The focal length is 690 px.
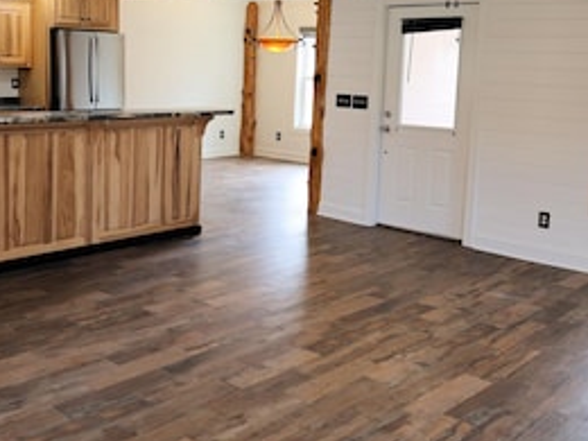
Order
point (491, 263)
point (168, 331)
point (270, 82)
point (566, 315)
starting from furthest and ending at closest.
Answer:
1. point (270, 82)
2. point (491, 263)
3. point (566, 315)
4. point (168, 331)

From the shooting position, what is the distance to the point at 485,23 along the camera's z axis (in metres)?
5.62

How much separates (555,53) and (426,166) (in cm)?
140

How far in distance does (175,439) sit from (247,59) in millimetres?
8592

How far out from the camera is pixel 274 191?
26.3 feet

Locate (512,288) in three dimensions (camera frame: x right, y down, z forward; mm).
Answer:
(1441, 436, 4927)

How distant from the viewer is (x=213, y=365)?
3.35 m

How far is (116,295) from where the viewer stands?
4225mm

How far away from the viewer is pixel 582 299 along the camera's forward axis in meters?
4.80

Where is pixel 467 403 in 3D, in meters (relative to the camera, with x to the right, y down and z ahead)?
(0.73, 0.79, 3.21)

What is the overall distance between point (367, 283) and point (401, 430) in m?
1.89

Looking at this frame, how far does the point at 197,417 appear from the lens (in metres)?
2.87

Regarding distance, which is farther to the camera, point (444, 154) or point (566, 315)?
point (444, 154)

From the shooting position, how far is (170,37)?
940 centimetres

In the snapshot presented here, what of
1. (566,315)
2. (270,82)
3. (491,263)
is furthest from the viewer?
(270,82)

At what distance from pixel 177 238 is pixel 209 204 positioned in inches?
56.8

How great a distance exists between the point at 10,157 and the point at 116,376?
6.57ft

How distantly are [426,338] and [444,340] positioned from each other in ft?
0.30

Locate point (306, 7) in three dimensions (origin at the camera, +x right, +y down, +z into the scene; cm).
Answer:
(16, -317, 1006)

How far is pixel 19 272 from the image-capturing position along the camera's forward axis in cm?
454

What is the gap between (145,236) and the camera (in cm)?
546

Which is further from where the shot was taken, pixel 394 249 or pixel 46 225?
pixel 394 249

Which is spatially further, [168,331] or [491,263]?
[491,263]
